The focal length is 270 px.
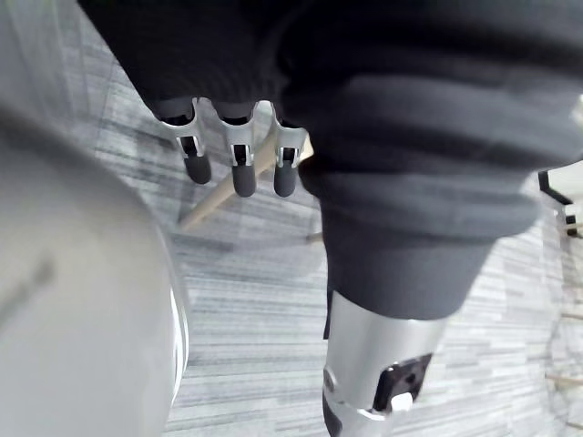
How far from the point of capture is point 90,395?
136mm

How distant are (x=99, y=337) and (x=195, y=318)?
46.0cm

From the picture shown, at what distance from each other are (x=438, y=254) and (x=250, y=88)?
58mm

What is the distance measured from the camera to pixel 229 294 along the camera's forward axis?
617 mm

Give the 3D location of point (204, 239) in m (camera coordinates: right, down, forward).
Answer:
(-0.208, 0.028, 0.609)

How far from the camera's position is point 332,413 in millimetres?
75

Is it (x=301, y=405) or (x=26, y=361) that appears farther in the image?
(x=301, y=405)

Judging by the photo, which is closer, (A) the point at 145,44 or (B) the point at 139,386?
(A) the point at 145,44

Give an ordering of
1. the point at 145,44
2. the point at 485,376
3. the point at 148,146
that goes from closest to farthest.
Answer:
1. the point at 145,44
2. the point at 148,146
3. the point at 485,376

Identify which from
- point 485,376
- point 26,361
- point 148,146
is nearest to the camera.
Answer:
point 26,361

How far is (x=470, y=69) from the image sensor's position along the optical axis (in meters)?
0.043

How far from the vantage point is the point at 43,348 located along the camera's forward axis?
115 millimetres

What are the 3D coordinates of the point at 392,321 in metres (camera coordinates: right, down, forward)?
(0.022, 0.022, 0.066)

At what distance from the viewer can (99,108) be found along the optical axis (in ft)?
1.755

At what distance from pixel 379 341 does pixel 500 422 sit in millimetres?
1453

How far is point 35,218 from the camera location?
125mm

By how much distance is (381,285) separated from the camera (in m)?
0.063

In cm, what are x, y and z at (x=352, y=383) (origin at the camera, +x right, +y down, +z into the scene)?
(1.4, 4.1, 7.3)

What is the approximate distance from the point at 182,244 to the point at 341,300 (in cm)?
57.1

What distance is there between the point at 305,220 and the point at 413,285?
2.250 ft

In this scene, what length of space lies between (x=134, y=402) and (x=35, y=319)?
8.4 cm

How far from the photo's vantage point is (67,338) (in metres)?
0.126

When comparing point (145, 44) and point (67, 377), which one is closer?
point (145, 44)
